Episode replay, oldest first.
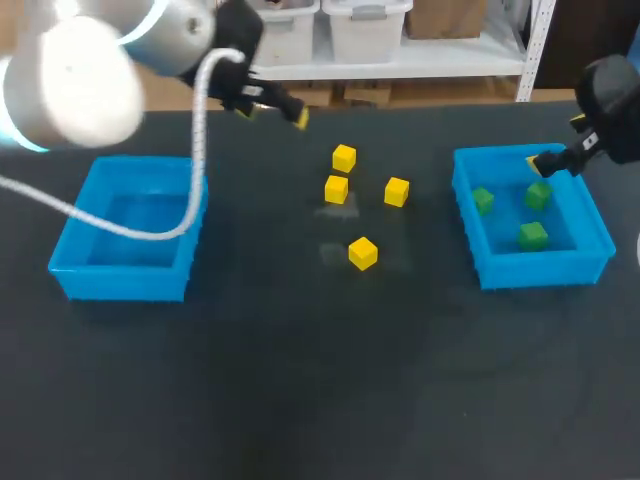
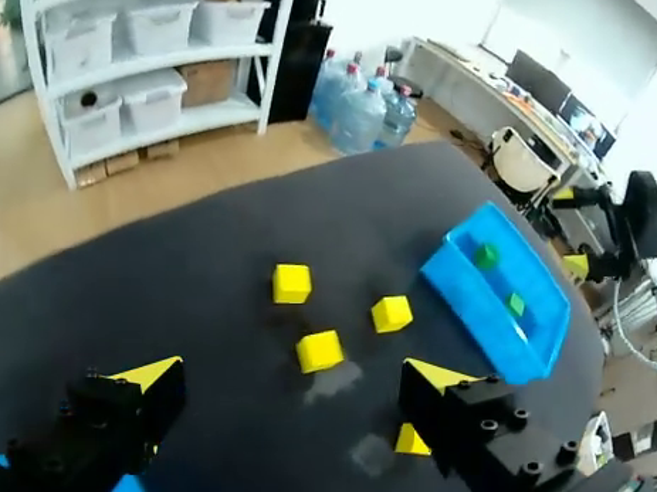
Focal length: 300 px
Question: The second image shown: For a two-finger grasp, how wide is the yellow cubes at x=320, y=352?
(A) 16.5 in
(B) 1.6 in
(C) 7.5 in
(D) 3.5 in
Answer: B

